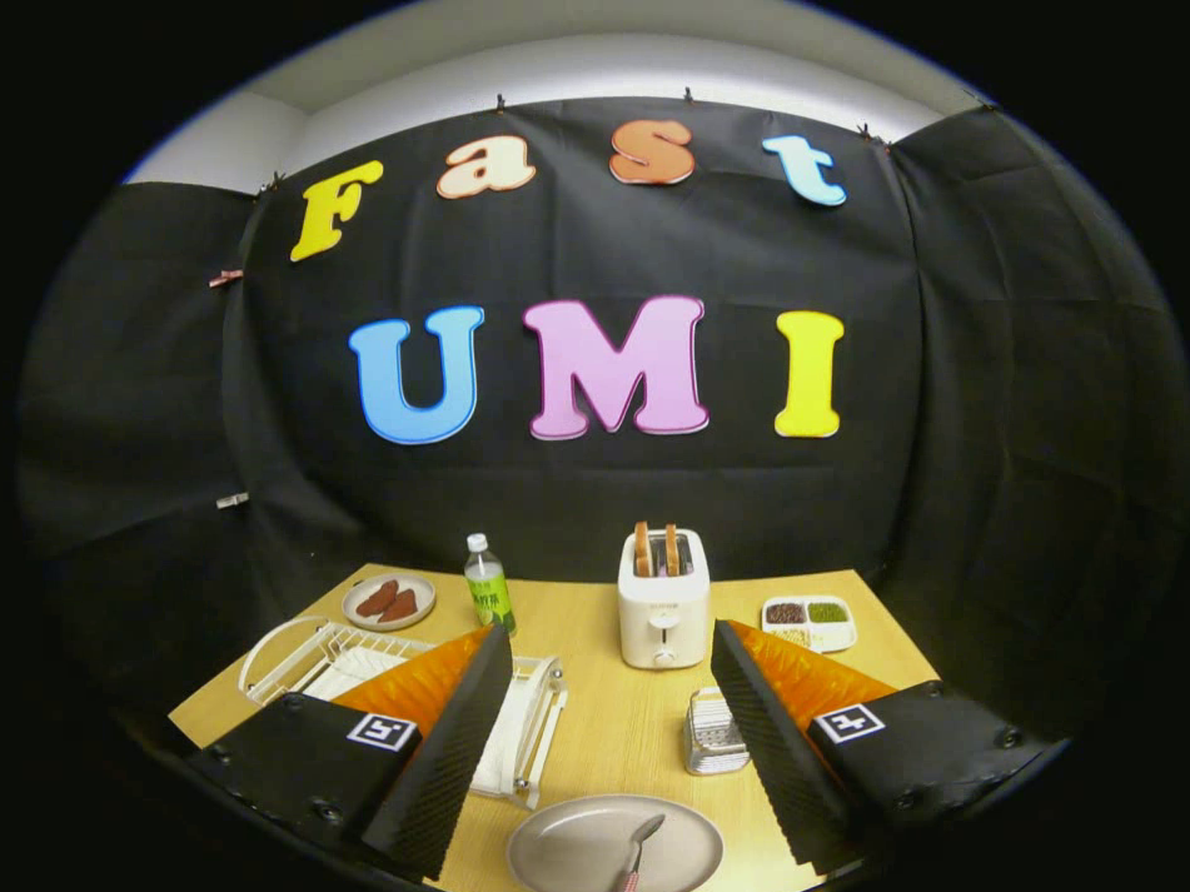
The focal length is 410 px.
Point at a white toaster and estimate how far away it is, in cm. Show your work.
Pixel: (662, 603)
Opposite edges: (617, 597), (710, 597)
Span in pixels = 710 − 617 = 93 px
Real span ≈ 11.8 cm
Depth = focal length × real span ÷ span in pixels = 410 × 11.8 ÷ 93 = 52.0 cm
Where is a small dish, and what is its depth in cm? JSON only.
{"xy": [389, 602], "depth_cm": 65.6}
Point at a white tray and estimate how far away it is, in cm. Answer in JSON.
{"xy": [808, 622], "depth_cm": 57.6}
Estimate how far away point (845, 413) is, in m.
0.790
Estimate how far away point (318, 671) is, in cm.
45.3
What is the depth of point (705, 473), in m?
0.813
